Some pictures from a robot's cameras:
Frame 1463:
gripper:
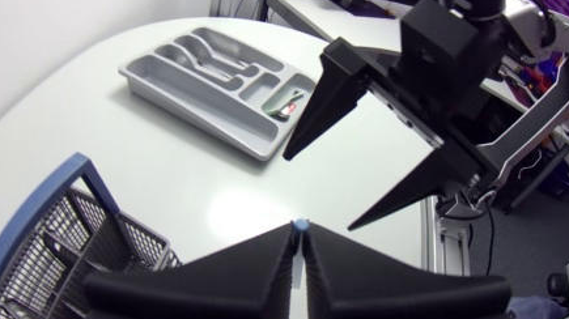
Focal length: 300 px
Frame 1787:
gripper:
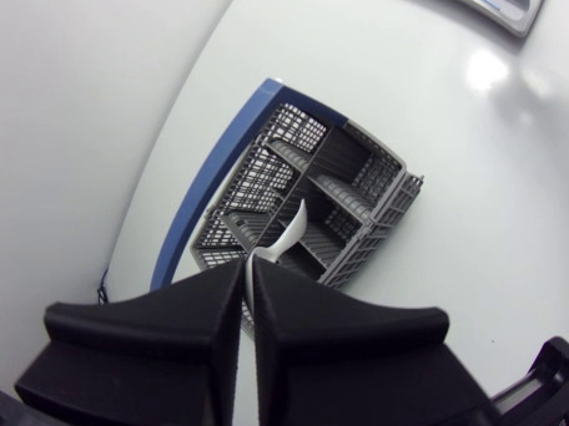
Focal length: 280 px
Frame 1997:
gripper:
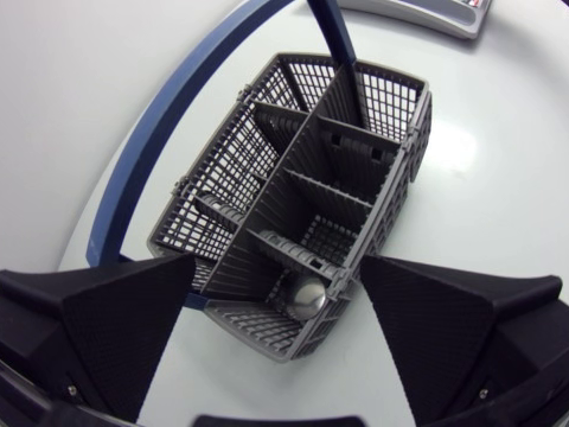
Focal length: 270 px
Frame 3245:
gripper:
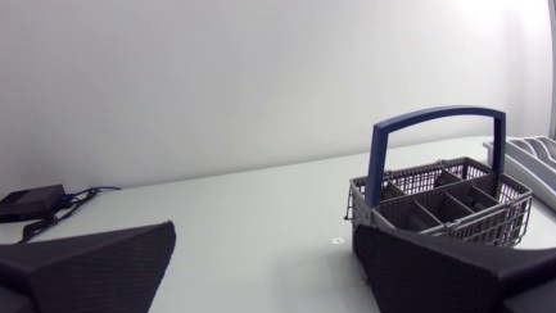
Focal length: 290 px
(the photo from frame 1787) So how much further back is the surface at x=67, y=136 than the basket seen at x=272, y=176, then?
116 millimeters
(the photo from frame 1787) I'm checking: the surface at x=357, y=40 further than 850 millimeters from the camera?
No
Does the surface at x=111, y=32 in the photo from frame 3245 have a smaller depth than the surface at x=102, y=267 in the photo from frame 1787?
Yes
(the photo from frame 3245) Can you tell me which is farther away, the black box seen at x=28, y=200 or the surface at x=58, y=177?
The surface at x=58, y=177
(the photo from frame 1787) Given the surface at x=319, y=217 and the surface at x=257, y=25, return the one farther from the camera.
The surface at x=257, y=25
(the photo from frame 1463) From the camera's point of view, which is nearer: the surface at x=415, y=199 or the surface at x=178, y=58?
The surface at x=415, y=199
